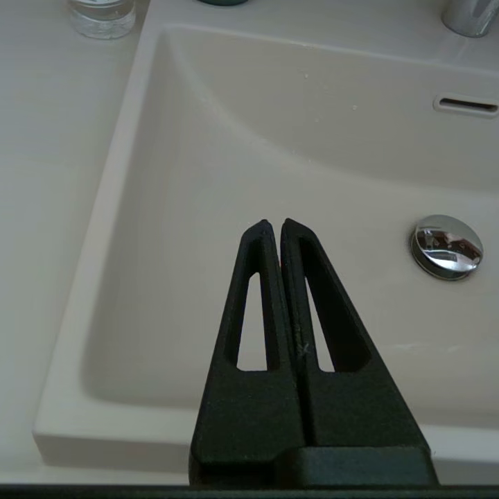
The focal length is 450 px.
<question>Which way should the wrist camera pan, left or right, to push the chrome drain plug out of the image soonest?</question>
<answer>left</answer>
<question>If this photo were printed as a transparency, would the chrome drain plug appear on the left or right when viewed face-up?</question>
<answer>right</answer>
